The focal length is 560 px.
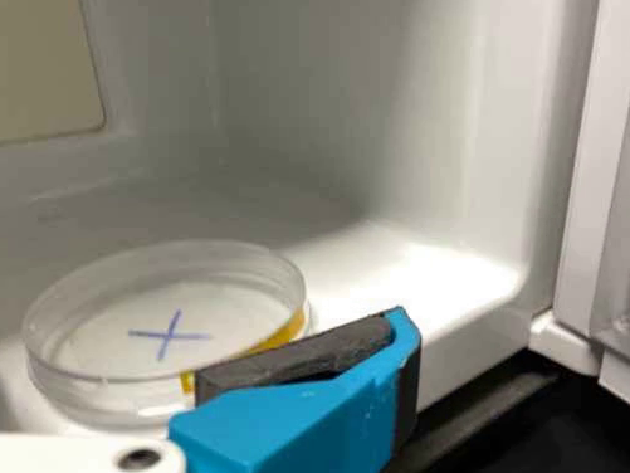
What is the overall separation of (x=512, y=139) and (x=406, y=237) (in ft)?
0.259

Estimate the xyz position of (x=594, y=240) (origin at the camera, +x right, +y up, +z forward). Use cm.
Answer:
(10.3, -0.2, 20.8)

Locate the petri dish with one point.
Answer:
[165, 320]

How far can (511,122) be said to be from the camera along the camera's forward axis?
0.213m

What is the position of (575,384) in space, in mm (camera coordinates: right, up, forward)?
(118, -67, 255)

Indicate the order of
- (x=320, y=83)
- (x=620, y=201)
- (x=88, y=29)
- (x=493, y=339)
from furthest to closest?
(x=88, y=29) > (x=320, y=83) > (x=493, y=339) > (x=620, y=201)

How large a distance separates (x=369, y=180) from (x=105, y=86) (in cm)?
19.3

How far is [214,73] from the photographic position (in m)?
0.396

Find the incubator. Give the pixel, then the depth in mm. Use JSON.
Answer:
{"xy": [431, 144], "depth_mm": 250}

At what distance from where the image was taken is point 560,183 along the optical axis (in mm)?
215

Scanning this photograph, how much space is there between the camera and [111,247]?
0.976ft

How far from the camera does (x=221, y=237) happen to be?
30.1 centimetres

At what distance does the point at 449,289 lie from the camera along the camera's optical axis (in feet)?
0.765

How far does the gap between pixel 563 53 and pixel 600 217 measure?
0.059 metres

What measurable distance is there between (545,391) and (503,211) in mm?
84

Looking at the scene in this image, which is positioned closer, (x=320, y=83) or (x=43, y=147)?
(x=320, y=83)

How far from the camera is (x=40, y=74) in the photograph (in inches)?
13.88

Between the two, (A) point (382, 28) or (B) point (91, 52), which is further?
(B) point (91, 52)

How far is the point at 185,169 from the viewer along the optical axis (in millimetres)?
409
